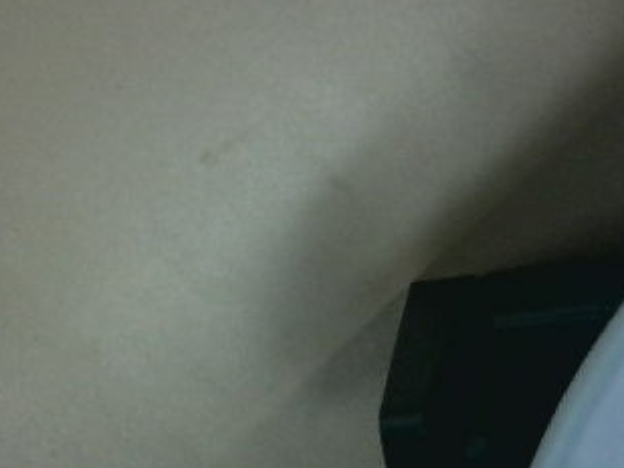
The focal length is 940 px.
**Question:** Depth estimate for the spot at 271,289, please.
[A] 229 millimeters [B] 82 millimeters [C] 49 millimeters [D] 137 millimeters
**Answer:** [A] 229 millimeters

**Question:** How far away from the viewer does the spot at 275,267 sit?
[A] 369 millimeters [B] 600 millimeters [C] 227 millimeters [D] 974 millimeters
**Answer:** [C] 227 millimeters

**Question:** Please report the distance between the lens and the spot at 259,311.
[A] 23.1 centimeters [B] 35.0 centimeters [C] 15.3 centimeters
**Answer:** [A] 23.1 centimeters

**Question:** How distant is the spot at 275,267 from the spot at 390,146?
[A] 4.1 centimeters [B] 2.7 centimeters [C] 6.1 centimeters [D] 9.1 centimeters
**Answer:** [A] 4.1 centimeters

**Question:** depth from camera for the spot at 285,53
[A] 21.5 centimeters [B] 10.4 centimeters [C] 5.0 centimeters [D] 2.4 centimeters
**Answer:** [A] 21.5 centimeters

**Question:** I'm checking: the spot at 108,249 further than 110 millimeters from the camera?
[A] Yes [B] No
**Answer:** [A] Yes

